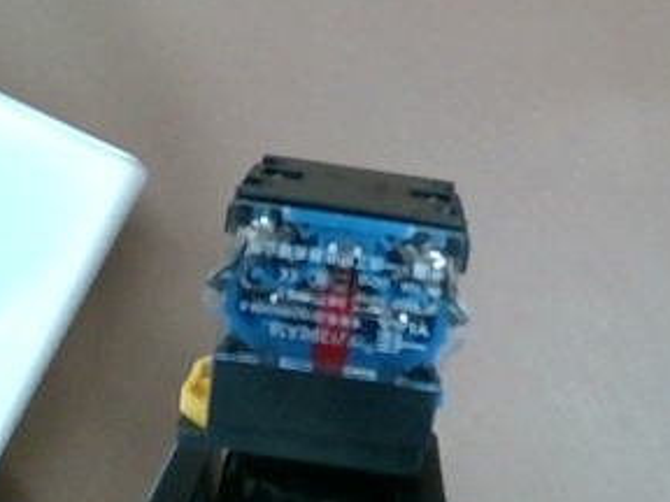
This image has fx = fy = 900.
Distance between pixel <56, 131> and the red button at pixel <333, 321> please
266 mm

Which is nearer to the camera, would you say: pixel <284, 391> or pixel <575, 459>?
Pixel <284, 391>

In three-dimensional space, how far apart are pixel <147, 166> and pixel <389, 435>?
360 mm

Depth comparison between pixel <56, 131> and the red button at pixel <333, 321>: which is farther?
Pixel <56, 131>

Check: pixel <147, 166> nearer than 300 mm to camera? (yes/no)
No

